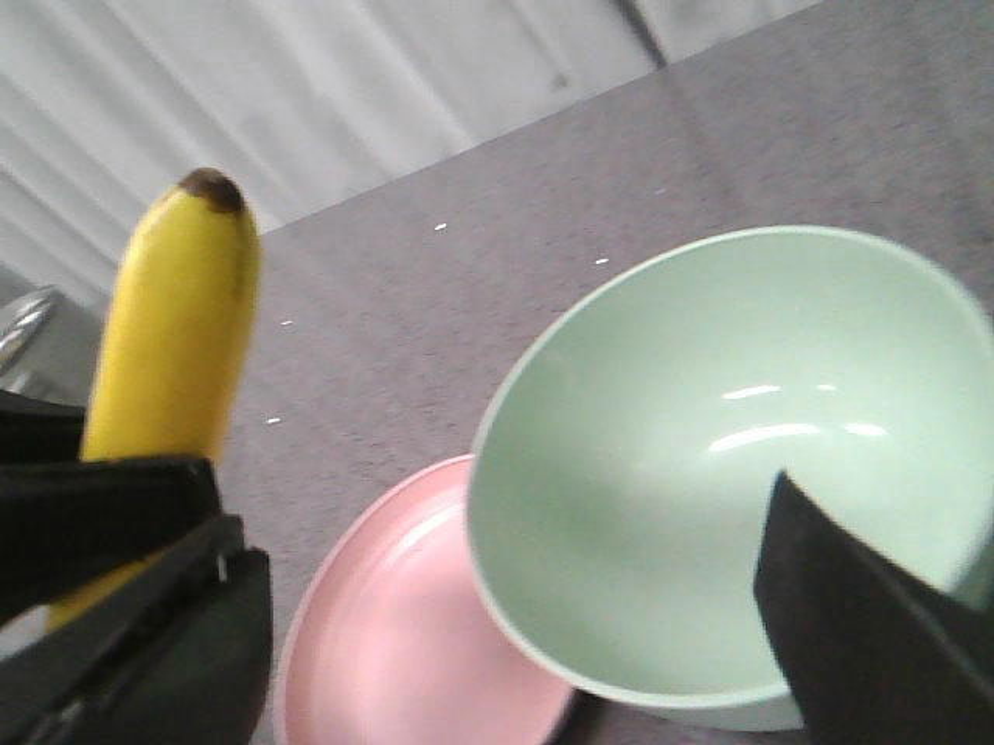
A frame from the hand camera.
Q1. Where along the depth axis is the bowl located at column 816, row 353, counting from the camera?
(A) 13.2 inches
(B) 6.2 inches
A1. A

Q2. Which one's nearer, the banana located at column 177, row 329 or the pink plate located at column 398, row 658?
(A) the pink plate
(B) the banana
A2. B

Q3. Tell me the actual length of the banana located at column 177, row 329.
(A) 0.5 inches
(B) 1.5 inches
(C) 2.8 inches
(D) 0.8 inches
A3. C

